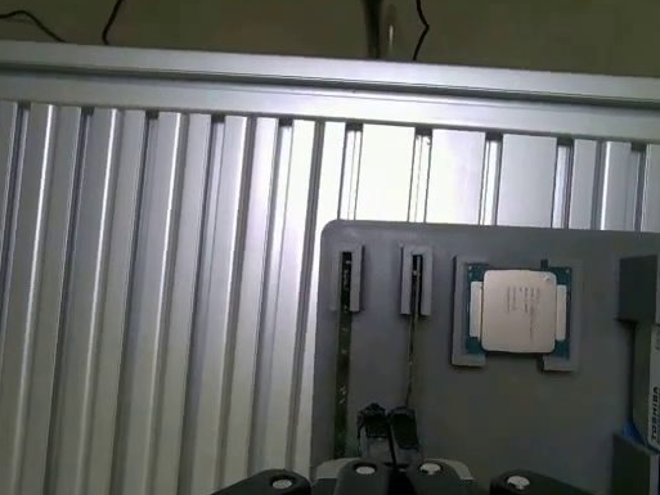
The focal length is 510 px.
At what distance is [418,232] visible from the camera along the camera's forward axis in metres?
0.274

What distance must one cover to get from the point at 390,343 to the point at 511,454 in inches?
3.41

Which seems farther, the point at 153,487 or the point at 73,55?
the point at 73,55

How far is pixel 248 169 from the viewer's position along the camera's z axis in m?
0.299

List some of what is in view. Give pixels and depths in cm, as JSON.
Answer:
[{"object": "grey holder", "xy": [448, 413], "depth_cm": 26.3}, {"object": "CPU", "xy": [519, 310], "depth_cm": 25.2}]

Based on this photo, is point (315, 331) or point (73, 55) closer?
point (315, 331)

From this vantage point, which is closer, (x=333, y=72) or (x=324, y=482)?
(x=324, y=482)

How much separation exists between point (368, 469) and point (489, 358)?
0.173m

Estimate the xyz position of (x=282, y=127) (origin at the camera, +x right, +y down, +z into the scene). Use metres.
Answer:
(-0.028, -0.070, 0.301)

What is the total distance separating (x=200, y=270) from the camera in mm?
297

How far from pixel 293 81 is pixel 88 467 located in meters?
0.254

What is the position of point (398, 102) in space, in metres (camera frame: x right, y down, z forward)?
(0.039, -0.082, 0.292)

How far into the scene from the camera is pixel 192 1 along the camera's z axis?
49.24 inches

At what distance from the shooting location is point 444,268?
0.269 metres

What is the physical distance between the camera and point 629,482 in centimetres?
23.4

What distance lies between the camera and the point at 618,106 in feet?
0.925

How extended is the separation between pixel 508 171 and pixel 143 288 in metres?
0.219

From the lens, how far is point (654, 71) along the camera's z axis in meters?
1.093
